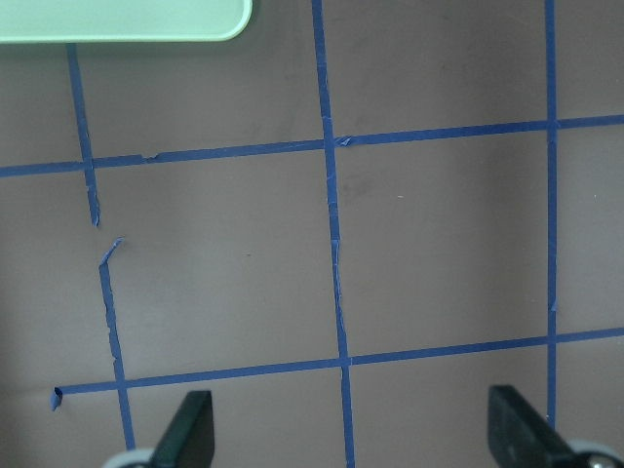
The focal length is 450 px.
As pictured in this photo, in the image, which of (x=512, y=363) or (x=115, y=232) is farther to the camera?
(x=512, y=363)

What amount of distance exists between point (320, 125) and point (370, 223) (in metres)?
0.115

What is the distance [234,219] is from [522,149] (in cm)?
31.3

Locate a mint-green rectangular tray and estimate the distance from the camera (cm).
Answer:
[117, 19], 43.1 cm

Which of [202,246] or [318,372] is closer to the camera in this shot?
[202,246]

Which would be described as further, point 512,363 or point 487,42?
point 512,363

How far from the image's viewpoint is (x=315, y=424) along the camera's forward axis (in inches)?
20.22

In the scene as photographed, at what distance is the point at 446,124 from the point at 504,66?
0.083 m

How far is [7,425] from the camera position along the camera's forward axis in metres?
0.489

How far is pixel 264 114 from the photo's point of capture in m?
0.457

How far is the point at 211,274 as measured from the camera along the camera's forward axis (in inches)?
18.84

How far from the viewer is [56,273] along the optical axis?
46.7 cm

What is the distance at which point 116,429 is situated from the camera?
0.498 meters

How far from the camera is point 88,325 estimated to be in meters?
0.478

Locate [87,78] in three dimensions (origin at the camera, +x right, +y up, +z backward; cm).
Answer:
(-22.0, 15.3, -44.0)

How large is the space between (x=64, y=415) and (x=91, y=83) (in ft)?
1.159

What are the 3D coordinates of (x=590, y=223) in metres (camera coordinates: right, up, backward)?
(0.306, 0.013, -0.498)

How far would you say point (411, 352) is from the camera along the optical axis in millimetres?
508
